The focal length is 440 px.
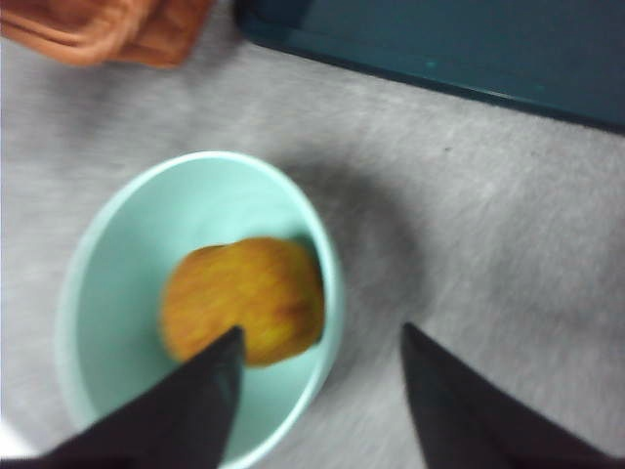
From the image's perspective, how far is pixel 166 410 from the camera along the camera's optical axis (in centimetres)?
7.9

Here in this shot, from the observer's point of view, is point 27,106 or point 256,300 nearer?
point 256,300

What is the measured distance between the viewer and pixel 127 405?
0.268 ft

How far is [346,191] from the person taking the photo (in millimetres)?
212

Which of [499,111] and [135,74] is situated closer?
[499,111]

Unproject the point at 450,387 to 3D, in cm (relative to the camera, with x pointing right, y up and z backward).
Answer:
(2.5, -3.0, -8.6)

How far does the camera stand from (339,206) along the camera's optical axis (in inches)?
8.34

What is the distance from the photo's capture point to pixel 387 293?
0.638 feet

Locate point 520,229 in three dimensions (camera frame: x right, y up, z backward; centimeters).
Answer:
(8.1, 0.2, -18.0)

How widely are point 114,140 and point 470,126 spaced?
21.3cm

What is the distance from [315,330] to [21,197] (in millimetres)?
242

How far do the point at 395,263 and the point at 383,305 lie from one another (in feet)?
0.063

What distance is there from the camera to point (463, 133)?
0.197m

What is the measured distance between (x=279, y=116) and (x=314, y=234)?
4.11 inches

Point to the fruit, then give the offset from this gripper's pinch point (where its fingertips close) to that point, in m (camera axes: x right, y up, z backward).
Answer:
(241,301), offset (-0.031, 0.003, -0.047)

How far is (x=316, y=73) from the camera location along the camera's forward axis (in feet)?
0.764

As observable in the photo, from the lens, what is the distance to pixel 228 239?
21.9cm
